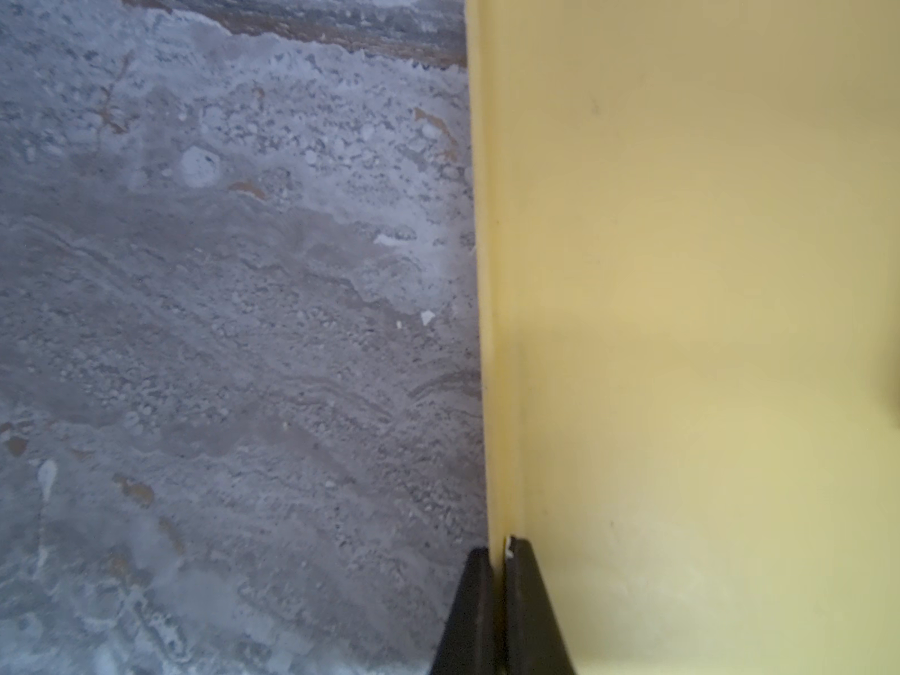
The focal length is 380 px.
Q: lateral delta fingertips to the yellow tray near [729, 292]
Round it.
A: 6 centimeters right.
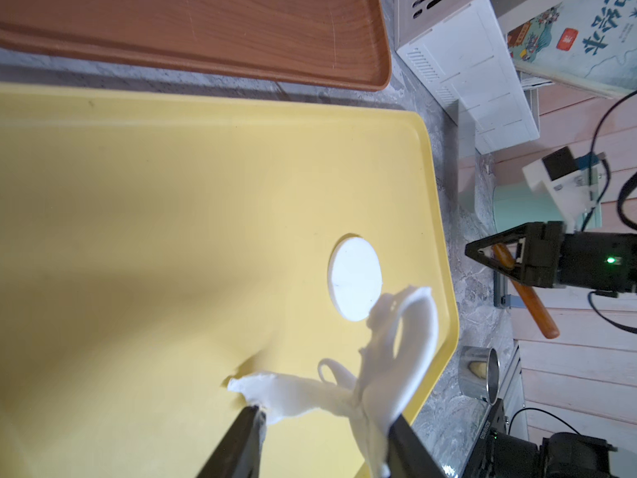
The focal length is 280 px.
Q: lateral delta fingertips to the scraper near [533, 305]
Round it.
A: 23 centimeters right.
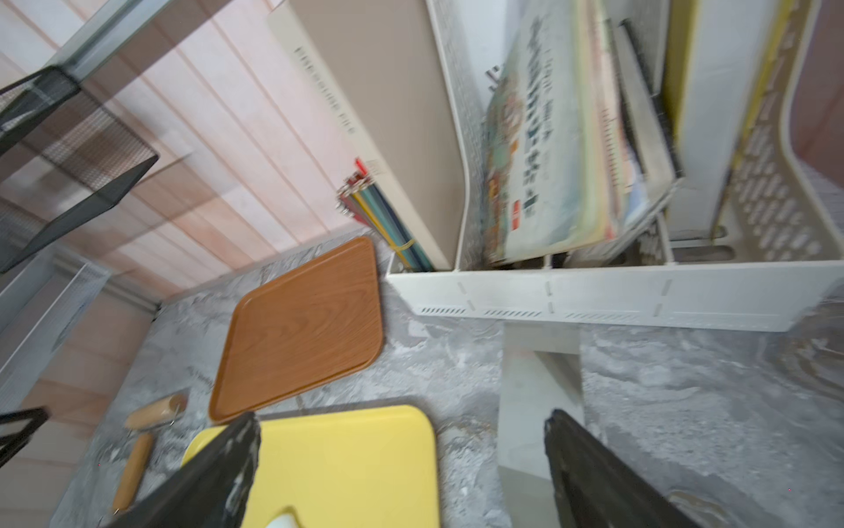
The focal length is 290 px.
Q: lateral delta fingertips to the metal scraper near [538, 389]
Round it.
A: 13 centimeters right.
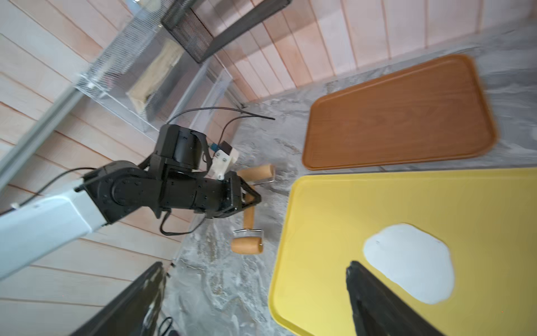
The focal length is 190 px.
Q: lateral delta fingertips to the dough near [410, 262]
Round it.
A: 22 centimeters right.
